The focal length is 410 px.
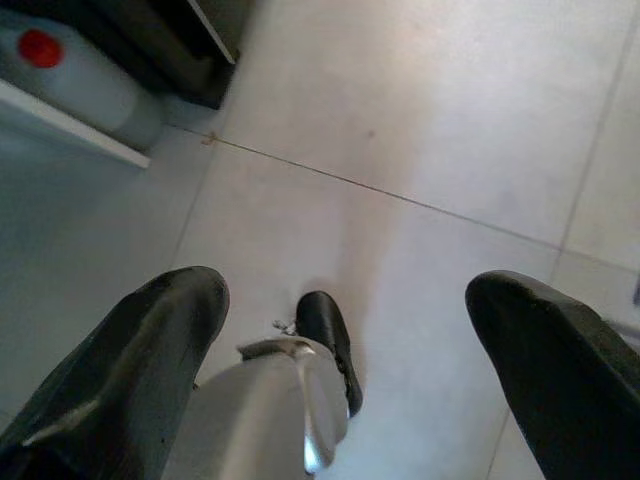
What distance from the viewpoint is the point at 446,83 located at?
0.65 m

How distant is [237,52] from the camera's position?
66.2 cm

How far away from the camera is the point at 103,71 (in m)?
0.55

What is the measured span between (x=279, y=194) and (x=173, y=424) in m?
0.60

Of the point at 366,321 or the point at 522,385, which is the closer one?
the point at 522,385

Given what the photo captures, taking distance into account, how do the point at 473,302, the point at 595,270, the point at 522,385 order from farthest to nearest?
the point at 595,270, the point at 473,302, the point at 522,385

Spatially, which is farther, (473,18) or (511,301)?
(473,18)

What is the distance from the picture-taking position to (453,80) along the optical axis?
0.65m

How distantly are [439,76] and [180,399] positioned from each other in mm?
671

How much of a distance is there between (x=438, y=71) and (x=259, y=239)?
1.294ft

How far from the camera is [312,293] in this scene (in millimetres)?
636

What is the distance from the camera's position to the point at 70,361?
0.06 meters

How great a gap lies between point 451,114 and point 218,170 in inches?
15.32

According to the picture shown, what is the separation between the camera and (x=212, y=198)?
683mm

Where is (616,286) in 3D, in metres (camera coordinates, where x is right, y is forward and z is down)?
(0.432, 0.592, 0.073)

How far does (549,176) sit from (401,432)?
1.470 ft

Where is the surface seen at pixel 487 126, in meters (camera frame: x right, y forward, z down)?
(0.260, 0.632, -0.170)

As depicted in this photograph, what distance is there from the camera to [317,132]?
0.67 meters

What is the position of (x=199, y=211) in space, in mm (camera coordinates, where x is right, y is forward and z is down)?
(-203, 685, -41)

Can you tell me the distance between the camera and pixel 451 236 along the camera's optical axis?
0.62 m

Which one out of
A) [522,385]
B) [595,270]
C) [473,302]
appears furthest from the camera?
[595,270]

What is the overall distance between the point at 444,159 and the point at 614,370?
0.61 metres
